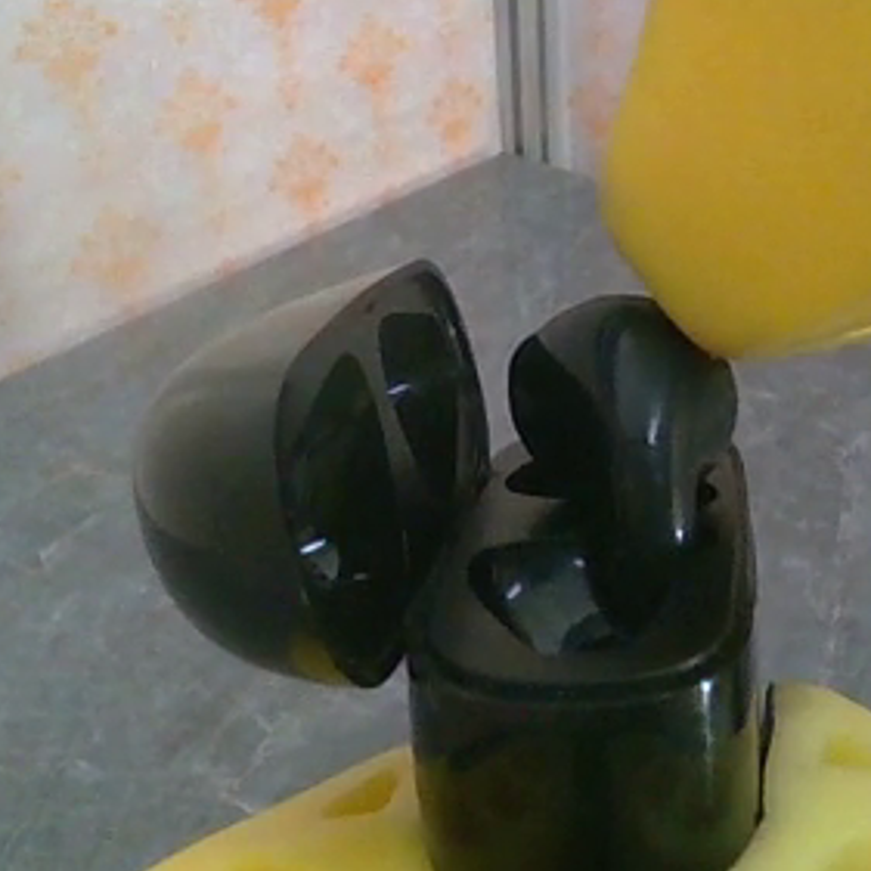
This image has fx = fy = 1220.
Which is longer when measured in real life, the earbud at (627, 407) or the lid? The lid.
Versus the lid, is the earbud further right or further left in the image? Right.
